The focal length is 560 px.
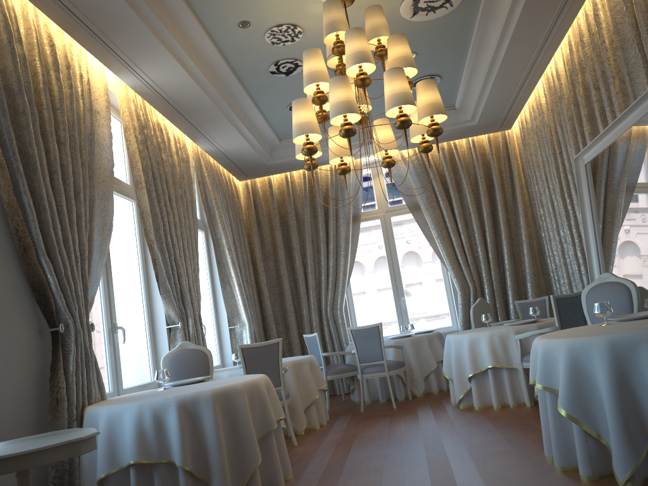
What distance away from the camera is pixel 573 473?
3.52m

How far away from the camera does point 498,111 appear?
8836 mm

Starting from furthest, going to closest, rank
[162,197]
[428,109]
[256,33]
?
[162,197] > [256,33] > [428,109]

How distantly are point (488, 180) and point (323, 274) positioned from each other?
3382 mm

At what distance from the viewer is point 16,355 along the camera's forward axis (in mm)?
3954

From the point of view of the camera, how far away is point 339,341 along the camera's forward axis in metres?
9.68

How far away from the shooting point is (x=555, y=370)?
3.63 metres

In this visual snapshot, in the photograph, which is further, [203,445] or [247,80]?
[247,80]

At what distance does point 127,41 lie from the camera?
528cm

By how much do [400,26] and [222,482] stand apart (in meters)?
5.01

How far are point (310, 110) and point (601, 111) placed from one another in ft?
11.4

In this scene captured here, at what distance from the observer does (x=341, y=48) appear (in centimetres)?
499

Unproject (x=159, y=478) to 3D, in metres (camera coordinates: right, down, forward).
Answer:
(-1.11, 1.59, 3.78)

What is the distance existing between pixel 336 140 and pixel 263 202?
504cm

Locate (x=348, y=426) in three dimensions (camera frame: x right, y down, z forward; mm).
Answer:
(285, 2097, 6401)

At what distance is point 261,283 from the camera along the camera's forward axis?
10015 mm

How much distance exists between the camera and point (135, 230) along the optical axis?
665 cm

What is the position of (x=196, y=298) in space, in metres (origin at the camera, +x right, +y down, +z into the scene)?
(-1.58, 0.69, 6.95)

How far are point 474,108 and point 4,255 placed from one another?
693cm

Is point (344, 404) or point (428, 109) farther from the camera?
point (344, 404)

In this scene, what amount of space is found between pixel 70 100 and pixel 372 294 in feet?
41.0

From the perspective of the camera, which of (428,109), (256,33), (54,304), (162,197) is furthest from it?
(162,197)

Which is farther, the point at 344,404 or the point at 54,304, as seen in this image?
the point at 344,404
